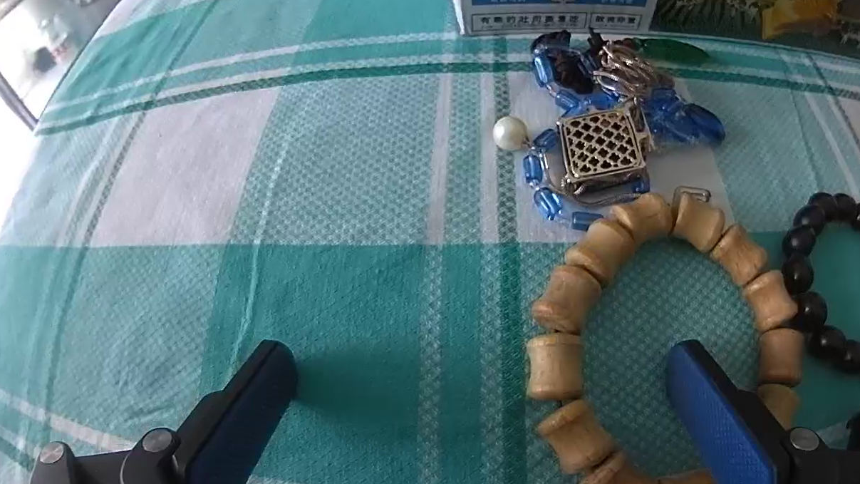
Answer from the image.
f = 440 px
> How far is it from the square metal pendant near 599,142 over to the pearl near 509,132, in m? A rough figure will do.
approx. 0.03 m
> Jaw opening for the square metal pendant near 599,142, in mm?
approx. 25 mm
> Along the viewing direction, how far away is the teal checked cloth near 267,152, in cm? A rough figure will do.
approx. 15 cm
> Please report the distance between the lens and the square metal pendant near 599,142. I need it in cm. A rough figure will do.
approx. 13 cm
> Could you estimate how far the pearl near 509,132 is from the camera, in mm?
approx. 142 mm
